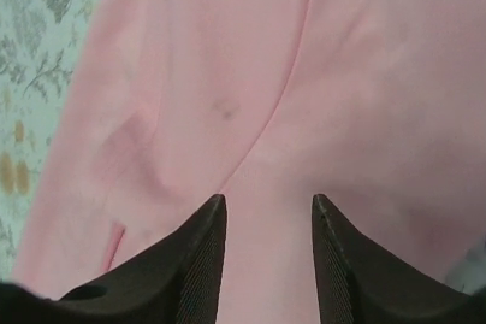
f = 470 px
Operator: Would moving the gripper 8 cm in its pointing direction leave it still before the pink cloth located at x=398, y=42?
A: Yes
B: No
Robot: B
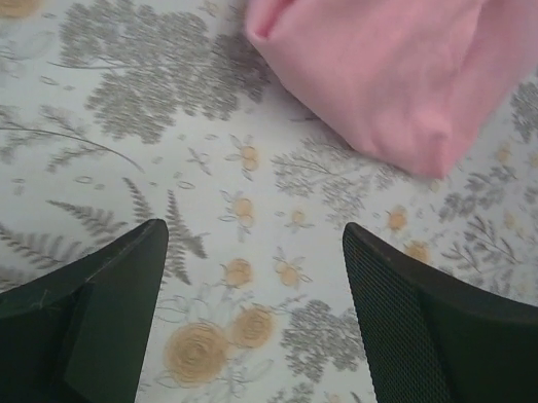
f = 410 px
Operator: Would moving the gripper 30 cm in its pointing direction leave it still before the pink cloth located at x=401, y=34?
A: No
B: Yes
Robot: A
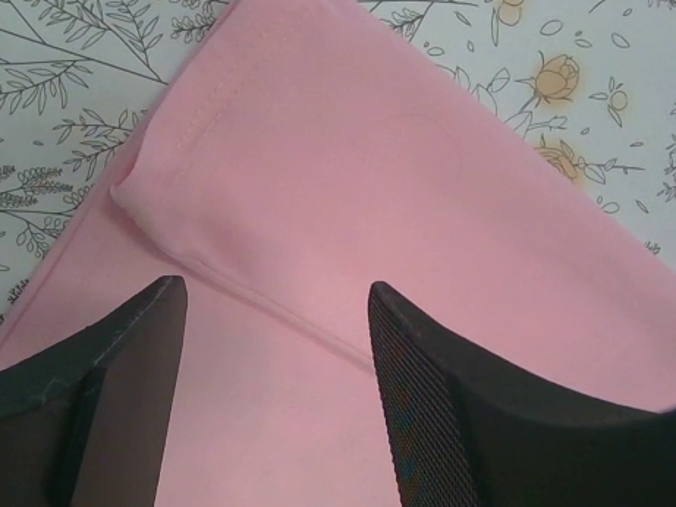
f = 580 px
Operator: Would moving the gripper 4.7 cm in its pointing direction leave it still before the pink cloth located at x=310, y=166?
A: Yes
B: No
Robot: A
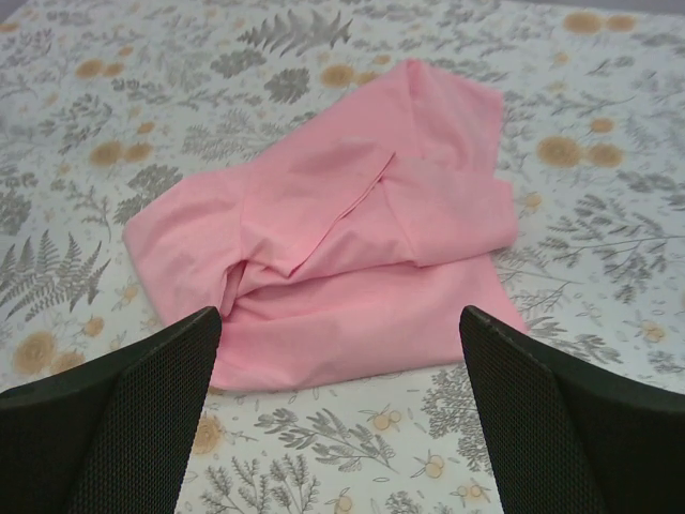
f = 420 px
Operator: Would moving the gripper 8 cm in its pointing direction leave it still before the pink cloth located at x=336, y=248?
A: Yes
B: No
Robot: A
